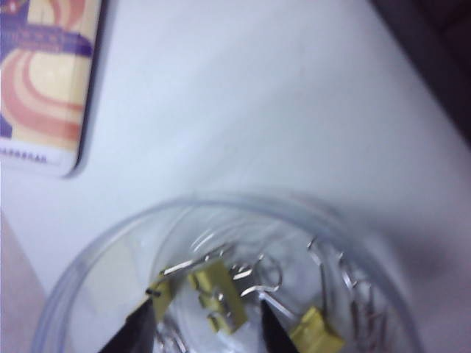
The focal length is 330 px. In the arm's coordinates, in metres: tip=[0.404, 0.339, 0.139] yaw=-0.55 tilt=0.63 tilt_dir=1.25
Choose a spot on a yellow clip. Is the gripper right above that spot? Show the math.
Yellow clip: pixel (211, 281)
Spot straight below the gripper: (237, 270)
Error right in the picture ~ -0.008 m
Error up in the picture ~ -0.002 m
Picture right, in the arm's axes = (cos(yaw), sin(yaw)) = (cos(-0.55), sin(-0.55)) = (0.853, -0.523)
Picture up, in the arm's axes = (-sin(yaw), cos(yaw)) = (0.523, 0.853)
Move = error right * picture right + error up * picture up = -0.008 * (0.853, -0.523) + (-0.002) * (0.523, 0.853) = (-0.008, 0.002) m
New position = tip + move = (0.404, 0.339) + (-0.008, 0.002) = (0.396, 0.341) m
Distance to move = sqrt((-0.008)**2 + 0.002**2) = 0.008 m
Lined up (within 0.02 m)? 0.008 < 0.02, so yes
